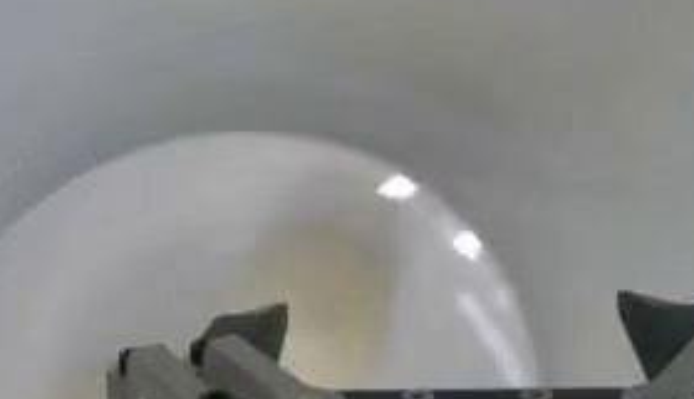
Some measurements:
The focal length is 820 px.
Prompt: Estimate the distance from the camera to the spot at (395, 206). Give it in mm. A rough figure will do. Just the number.
Response: 438

Prompt: Let me know the depth of the spot at (504, 55). Give it in mm. A rough figure will do. Just the number.
Response: 461

Prompt: Estimate the distance that separates the spot at (425, 241) and the spot at (140, 13). Give it in mm. A rough figure will do. Just the number.
Response: 188

Prompt: camera to the spot at (140, 13) distance pls
Give it in mm. A rough figure will do. Just the number.
Response: 414

Prompt: Given 990 mm, is the spot at (578, 144) nearer the camera than that? Write 1 for yes and 0 for no.
Response: 1

Prompt: Depth estimate for the spot at (202, 308), please. Give it in mm. A rough figure will do. Just the number.
Response: 425

Prompt: depth of the spot at (425, 241)
Give it in mm. A rough figure will do. Just the number.
Response: 441

Prompt: Find the distance between the spot at (449, 194) and the camera. Give it in mm. A rough figure will do. Just the number.
Response: 460

